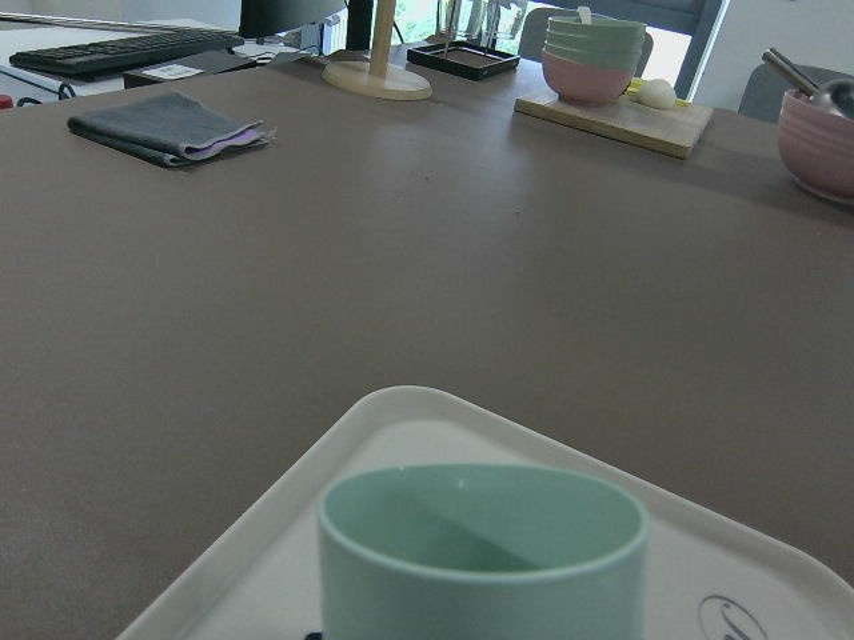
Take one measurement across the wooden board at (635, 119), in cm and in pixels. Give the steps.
True size: about 25.4 cm
Edges: (519, 97), (701, 133)
Size in the image = sqrt((701 - 519)^2 + (133 - 97)^2) = 186 px
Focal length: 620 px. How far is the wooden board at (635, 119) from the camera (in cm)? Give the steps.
Depth = focal length * true size / size in the image = 620 * 25.4 / 186 = 84.7 cm
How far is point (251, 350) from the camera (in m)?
0.32
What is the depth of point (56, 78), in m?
0.96
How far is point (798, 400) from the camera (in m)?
0.36
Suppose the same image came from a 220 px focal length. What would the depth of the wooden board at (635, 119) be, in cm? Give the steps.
Depth = focal length * true size / size in the image = 220 * 25.4 / 186 = 30.0 cm
